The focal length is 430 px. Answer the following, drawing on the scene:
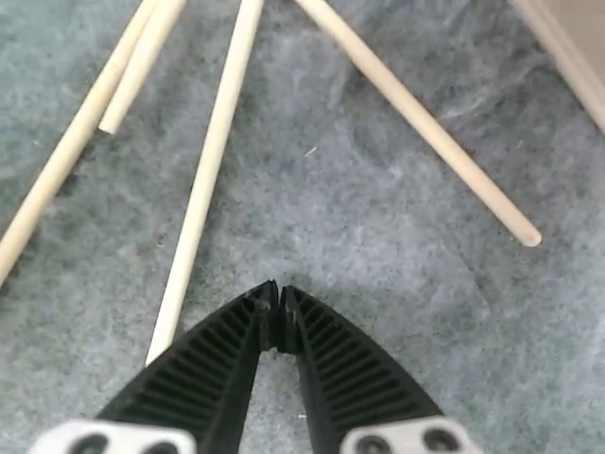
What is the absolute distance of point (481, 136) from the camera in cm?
13.0

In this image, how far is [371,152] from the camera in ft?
0.418

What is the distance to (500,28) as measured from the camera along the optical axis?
0.412ft

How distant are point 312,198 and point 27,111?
0.083 metres

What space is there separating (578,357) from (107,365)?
0.487 feet

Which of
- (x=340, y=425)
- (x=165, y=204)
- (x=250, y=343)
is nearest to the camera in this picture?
(x=340, y=425)

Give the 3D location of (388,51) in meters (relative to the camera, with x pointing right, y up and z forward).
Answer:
(0.022, 0.051, 0.125)

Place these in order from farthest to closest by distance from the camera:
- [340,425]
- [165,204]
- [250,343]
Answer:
[165,204], [250,343], [340,425]

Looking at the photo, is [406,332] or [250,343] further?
[406,332]

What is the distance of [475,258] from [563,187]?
0.115ft

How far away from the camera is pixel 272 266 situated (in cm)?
12.9

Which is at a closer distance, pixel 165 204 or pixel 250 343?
pixel 250 343

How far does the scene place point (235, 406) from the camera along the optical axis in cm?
9.0

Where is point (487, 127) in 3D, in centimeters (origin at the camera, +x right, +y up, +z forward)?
(5.3, 3.0, 12.9)

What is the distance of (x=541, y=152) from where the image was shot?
132 mm

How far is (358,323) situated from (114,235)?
0.077 m

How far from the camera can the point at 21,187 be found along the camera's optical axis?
0.121 m

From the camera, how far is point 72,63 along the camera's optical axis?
0.119m

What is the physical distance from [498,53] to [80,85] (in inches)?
4.74

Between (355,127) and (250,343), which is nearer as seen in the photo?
(250,343)

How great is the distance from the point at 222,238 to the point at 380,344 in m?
0.059

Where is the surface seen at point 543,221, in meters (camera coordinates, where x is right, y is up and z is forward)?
(0.072, 0.002, 0.134)

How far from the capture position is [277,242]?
128 mm
